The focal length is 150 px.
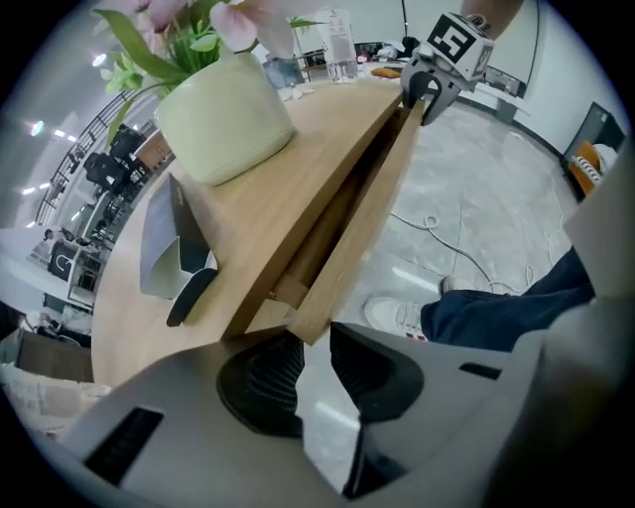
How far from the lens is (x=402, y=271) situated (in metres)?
0.476

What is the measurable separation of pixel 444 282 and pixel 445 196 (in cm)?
41.9

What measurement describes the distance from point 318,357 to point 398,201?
2.255 feet

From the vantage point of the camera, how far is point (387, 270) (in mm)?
491

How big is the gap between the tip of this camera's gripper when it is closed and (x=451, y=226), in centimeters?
68.7

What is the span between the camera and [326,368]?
41.2 centimetres

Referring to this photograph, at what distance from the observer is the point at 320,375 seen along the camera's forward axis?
40.6cm

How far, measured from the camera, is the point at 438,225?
500 mm

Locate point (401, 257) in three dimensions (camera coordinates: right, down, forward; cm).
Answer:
(31.2, 1.8, 49.5)

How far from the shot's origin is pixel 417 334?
1.072 feet

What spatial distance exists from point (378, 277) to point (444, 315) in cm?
24.4

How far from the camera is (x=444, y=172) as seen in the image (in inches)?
23.28

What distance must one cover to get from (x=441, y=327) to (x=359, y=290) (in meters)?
0.270

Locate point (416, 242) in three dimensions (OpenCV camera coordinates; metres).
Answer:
(0.383, -0.038, 0.501)

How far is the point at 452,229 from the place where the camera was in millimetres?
477

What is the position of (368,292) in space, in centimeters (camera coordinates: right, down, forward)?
(18.2, 13.5, 48.1)

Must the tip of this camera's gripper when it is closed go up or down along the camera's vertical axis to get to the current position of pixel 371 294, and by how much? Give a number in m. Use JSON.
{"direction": "down", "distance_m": 0.087}

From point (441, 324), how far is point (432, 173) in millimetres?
744

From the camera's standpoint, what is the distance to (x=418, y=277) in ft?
1.486

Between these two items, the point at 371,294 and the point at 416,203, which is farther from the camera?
the point at 416,203

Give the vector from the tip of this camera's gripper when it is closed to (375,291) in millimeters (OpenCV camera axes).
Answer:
(197, 78, 366)

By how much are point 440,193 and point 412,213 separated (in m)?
0.210
